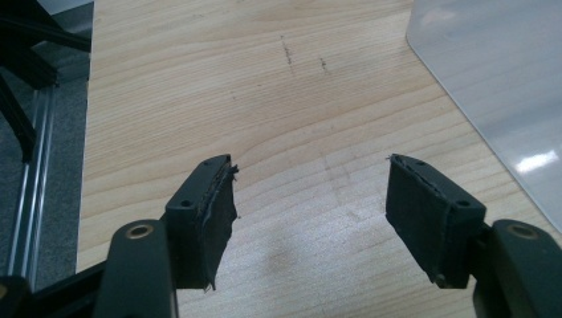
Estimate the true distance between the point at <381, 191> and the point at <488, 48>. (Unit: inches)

4.7

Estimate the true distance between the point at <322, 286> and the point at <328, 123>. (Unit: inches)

3.5

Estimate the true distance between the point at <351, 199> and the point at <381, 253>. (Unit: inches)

1.2

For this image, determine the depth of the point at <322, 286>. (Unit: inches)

5.2

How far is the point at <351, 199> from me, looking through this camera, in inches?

5.8

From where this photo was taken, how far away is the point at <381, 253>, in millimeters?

135

